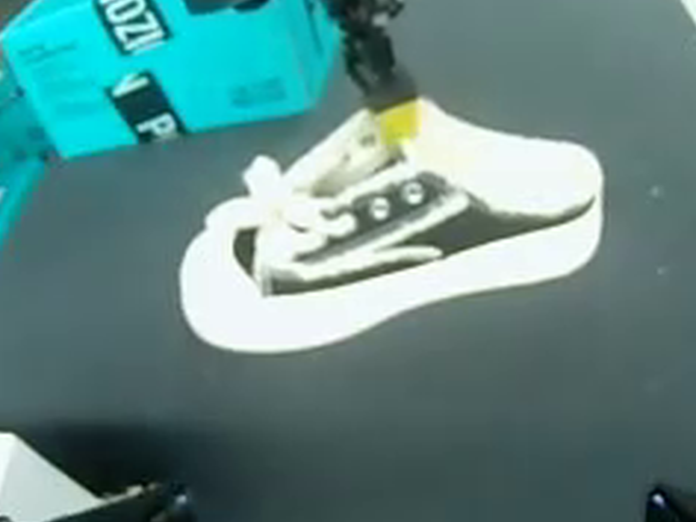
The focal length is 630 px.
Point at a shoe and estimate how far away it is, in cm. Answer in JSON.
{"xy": [361, 234], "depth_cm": 32.1}
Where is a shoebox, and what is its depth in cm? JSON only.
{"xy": [119, 69], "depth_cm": 48.9}
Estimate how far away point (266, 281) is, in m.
0.34
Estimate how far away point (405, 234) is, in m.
0.32
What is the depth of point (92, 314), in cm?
41.9
